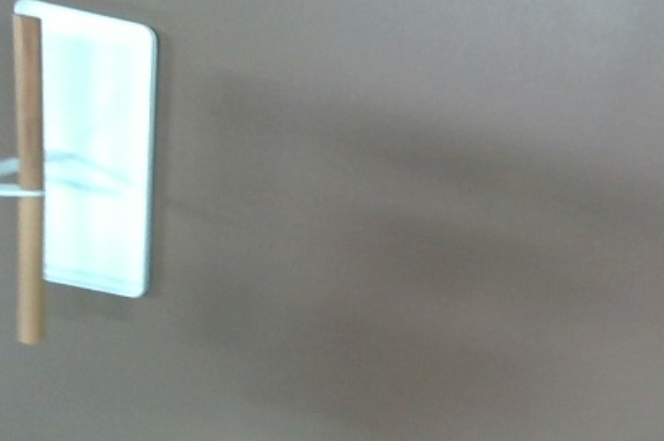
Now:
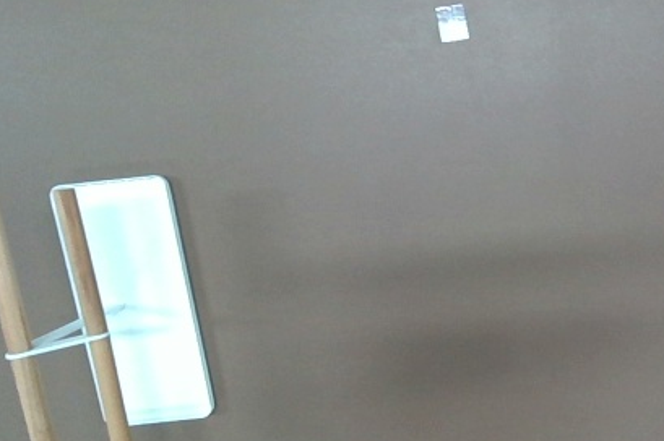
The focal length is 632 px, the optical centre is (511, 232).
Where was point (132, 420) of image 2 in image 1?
[53, 279]
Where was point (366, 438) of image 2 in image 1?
[297, 366]
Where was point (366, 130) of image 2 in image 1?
[392, 52]
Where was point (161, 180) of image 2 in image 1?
[148, 32]
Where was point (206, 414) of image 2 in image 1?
[136, 294]
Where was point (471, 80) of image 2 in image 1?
[525, 36]
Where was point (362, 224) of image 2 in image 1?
[358, 152]
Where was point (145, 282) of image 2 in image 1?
[103, 138]
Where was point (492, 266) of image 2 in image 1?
[481, 239]
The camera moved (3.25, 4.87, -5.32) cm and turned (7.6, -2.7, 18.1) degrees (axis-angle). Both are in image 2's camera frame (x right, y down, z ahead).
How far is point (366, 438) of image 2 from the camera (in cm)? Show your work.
Same point in image 1: (297, 366)
Lens distortion: small
Corrected for the turn = (297, 366) rotated by (-7.6, 2.7, -18.1) degrees = (387, 511)
Parallax in y = 511 - 438 = 73 px
Pixels from centre = 511 - 232 = 279 px
Depth = (focal length × move down - pixels from centre × move ahead) / parallax = (632 × 4.87 - 279 × (-5.32)) / 73 = (3077.84 - (-1484.28)) / 73 = 4562.12 / 73 = 62.5 cm
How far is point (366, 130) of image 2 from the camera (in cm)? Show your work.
Same point in image 1: (392, 52)
Lens distortion: small
Corrected for the turn = (392, 52) rotated by (-7.6, 2.7, -18.1) degrees = (389, 179)
Parallax in y = 179 - 130 = 49 px
Pixels from centre = 179 - 232 = -53 px
Depth = (focal length × move down - pixels from centre × move ahead) / parallax = (632 × 4.87 - (-53) × (-5.32)) / 49 = (3077.84 - 281.96) / 49 = 2795.88 / 49 = 57.1 cm
